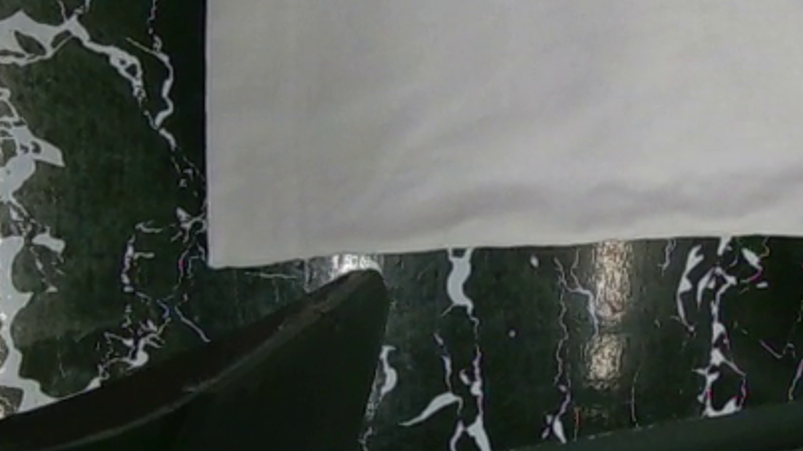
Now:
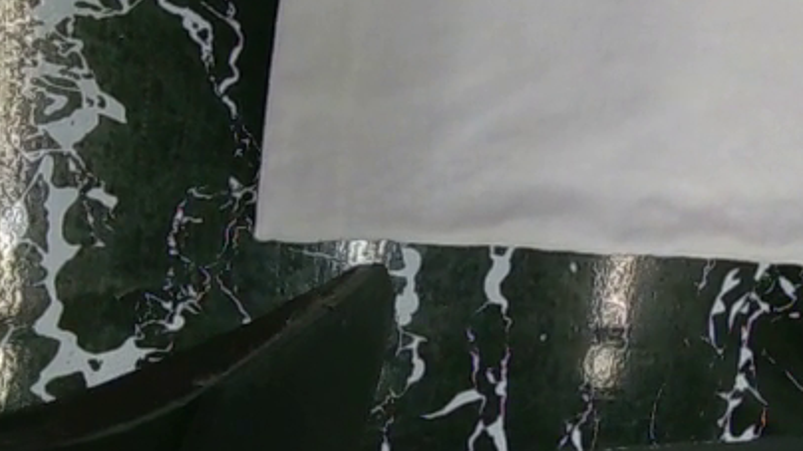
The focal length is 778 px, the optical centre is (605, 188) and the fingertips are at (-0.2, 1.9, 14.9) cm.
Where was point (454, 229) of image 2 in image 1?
[410, 236]
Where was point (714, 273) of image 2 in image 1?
[676, 252]
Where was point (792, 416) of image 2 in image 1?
[771, 384]
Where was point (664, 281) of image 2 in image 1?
[627, 265]
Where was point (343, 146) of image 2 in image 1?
[288, 165]
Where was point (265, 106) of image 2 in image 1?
[204, 134]
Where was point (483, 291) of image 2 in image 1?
[447, 294]
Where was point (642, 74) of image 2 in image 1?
[583, 64]
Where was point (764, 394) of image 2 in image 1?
[741, 365]
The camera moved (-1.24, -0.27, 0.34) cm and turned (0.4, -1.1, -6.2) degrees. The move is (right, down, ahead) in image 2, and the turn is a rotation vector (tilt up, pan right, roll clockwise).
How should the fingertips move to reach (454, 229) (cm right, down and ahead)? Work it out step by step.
In image 1: (410, 236)
Lens distortion: small
With the camera's turn undone = (410, 236) rotated by (-0.4, 1.1, 6.2) degrees = (421, 221)
Disparity in x = 421 - 454 = -33 px
Pixels from centre = 421 - 605 = -184 px
Depth = (focal length · move right - pixels from centre · move ahead) / disparity = (778 · (-1.24) - (-184) · 0.34) / (-33) = (-964.72 - (-62.56)) / (-33) = -902.16 / (-33) = 27.3 cm
Right of the camera = (x - centre x) · depth / focal length = (454 - 605) · 27.3 / 778 = -5.3 cm
Down from the camera = (y - centre y) · depth / focal length = (229 - 188) · 27.3 / 778 = 1.4 cm
Offset = (right, down, depth) - fingertips = (-5.3, 1.4, 27.3) - (-0.2, 1.9, 14.9) = (-5.1, -0.5, 12.4) cm
If I closed now, would that point be between the fingertips? no
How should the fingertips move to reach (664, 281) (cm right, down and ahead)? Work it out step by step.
In image 1: (627, 265)
Lens distortion: small
With the camera's turn undone = (627, 265) rotated by (-0.4, 1.1, 6.2) degrees = (633, 273)
Disparity in x = 633 - 664 = -31 px
Pixels from centre = 633 - 605 = 28 px
Depth = (focal length · move right - pixels from centre · move ahead) / disparity = (778 · (-1.24) - 28 · 0.34) / (-31) = (-964.72 - 9.52) / (-31) = -974.24 / (-31) = 31.4 cm
Right of the camera = (x - centre x) · depth / focal length = (664 - 605) · 31.4 / 778 = 2.4 cm
Down from the camera = (y - centre y) · depth / focal length = (281 - 188) · 31.4 / 778 = 3.8 cm
Offset = (right, down, depth) - fingertips = (2.4, 3.8, 31.4) - (-0.2, 1.9, 14.9) = (2.6, 1.9, 16.5) cm
If I closed now, would that point be between the fingertips? no
